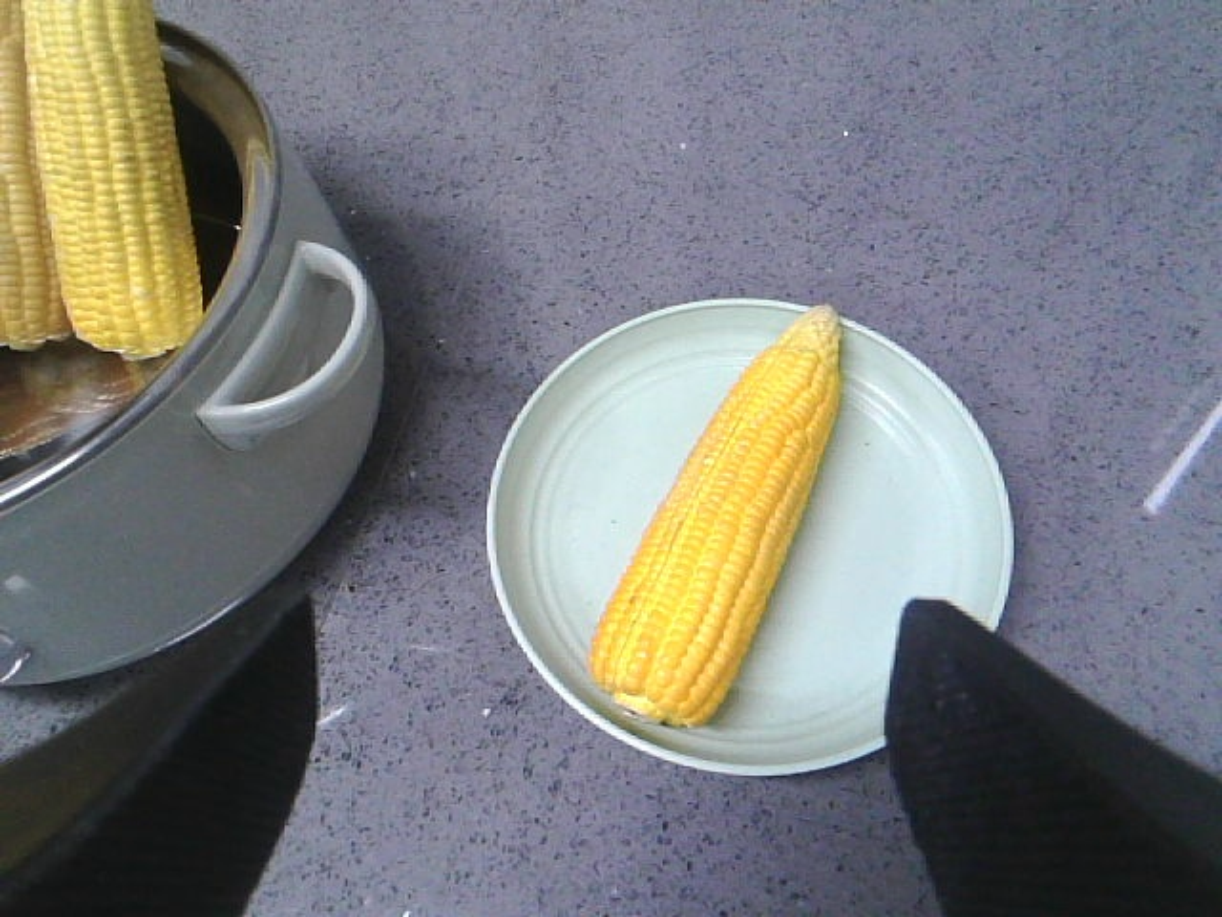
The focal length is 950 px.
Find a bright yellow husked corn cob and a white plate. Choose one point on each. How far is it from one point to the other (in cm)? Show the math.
Bright yellow husked corn cob: pixel (684, 610), depth ~ 32.6 cm
White plate: pixel (905, 520), depth ~ 37.5 cm
Difference in the image plane ~ 9.4 cm
Depth difference = 37.5 - 32.6 = 4.9 cm
Total distance = sqrt(difference in the image plane**2 + depth difference**2) = sqrt(9.4**2 + 4.9**2) = 10.6 cm
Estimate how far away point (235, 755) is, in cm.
9.7
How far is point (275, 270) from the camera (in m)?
0.309
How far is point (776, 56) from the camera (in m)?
0.540
